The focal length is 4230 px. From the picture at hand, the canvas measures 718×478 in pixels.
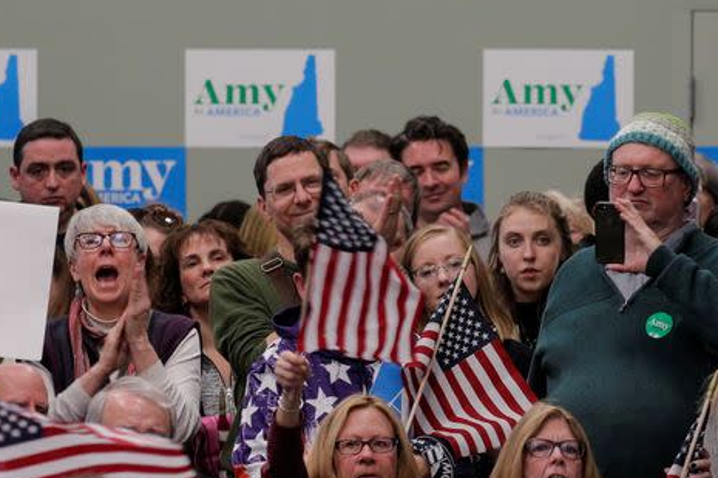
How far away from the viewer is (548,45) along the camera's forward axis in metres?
22.8

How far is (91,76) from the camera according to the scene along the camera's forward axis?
2329 centimetres

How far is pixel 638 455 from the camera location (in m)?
14.0

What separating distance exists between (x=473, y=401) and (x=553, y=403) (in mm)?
523

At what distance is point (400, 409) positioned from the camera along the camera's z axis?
580 inches

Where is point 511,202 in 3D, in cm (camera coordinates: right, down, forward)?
(59, -14, 1629)

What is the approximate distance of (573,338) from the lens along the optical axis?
14.1m

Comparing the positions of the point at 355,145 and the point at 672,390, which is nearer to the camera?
the point at 672,390

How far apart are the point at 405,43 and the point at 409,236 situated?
698 cm

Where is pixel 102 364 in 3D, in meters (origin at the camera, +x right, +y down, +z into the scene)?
(-0.85, 0.42, 14.02)

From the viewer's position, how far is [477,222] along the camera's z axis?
61.8ft

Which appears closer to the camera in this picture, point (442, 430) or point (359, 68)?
point (442, 430)

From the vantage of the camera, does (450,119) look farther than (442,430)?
Yes

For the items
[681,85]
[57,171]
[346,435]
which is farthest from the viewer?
[681,85]

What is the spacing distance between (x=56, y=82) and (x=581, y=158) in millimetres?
2918

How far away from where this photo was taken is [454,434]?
47.2 ft

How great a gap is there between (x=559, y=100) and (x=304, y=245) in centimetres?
811

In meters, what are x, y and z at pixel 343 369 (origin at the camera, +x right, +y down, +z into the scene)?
(-0.05, 0.44, 14.43)

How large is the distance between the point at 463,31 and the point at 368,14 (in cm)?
54

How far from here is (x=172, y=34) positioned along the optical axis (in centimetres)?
2323

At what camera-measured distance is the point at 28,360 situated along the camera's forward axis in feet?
47.8

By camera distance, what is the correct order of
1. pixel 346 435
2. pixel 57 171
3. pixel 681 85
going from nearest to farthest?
pixel 346 435, pixel 57 171, pixel 681 85

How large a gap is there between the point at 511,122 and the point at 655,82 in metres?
0.81
